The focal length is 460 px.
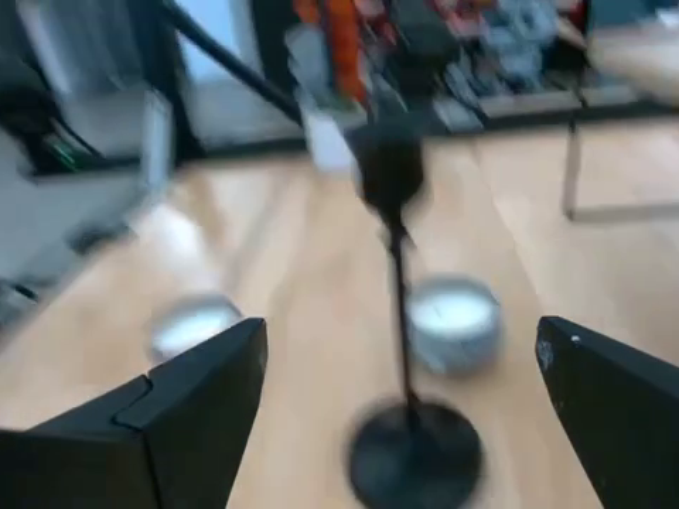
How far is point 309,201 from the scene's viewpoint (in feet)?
1.76

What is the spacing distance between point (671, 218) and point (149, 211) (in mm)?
562

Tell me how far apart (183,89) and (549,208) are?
20.50 inches

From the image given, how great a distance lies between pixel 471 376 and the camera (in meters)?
0.27

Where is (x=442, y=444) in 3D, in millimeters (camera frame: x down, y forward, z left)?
(95, 225, -51)

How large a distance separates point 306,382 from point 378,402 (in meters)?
0.05

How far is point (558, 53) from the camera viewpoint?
193.8 cm

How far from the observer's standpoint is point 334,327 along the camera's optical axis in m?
0.33

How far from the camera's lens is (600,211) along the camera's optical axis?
0.42 metres

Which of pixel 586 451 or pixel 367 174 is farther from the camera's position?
pixel 367 174

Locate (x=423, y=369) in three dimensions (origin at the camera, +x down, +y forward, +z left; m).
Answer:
(0.071, 0.279, -0.052)

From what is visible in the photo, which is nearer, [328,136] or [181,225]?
[181,225]

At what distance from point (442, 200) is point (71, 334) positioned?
14.40 inches

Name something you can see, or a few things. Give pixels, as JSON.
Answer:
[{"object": "black holder", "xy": [401, 283]}]

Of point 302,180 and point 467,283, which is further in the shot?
point 302,180

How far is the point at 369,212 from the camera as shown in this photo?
1.597 ft

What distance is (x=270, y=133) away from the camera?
73.2cm

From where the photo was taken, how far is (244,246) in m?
0.46
